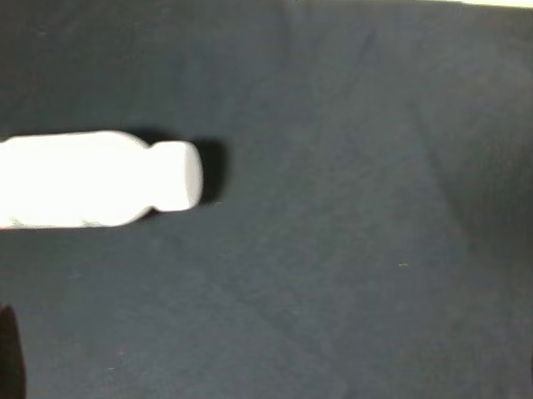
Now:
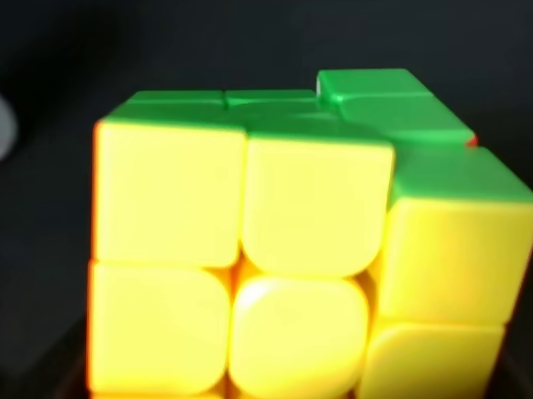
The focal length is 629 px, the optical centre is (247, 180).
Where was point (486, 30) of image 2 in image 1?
out of view
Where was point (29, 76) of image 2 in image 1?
out of view
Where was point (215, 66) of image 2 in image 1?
out of view
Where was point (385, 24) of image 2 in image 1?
out of view
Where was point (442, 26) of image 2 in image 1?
out of view
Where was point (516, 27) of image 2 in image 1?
out of view
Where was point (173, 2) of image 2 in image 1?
out of view
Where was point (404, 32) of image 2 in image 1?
out of view
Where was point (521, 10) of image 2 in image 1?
out of view
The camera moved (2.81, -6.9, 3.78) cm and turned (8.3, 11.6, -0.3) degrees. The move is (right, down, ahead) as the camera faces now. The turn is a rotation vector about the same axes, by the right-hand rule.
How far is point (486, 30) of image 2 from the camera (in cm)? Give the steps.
Match in image 1: out of view, so can't triangulate
Depth by eye ≈ 39.6 cm
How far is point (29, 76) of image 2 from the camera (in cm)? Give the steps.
Match in image 1: out of view, so can't triangulate
Depth by eye ≈ 40.9 cm
